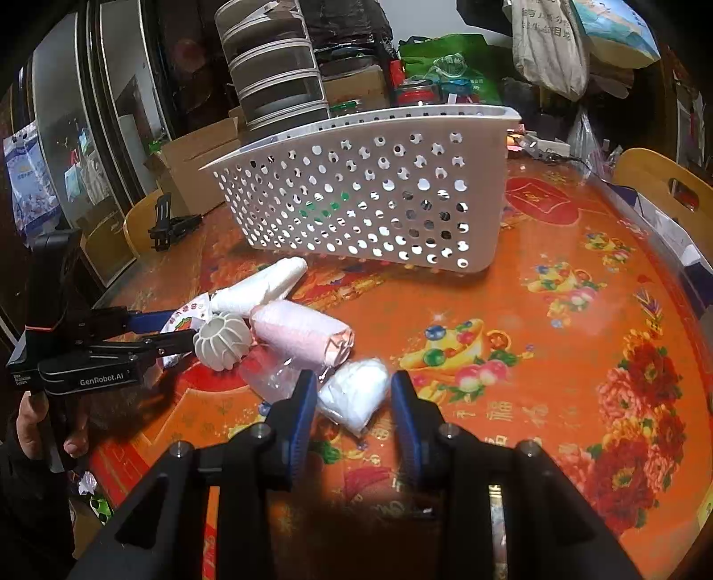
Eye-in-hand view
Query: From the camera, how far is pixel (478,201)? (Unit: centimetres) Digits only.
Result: 14.9
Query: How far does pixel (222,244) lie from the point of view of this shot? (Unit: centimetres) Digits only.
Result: 38.0
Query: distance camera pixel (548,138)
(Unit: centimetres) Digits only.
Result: 44.1
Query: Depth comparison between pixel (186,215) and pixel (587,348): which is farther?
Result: pixel (186,215)
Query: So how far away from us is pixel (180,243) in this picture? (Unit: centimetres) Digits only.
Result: 45.6
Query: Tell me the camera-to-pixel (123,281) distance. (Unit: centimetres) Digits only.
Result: 42.1
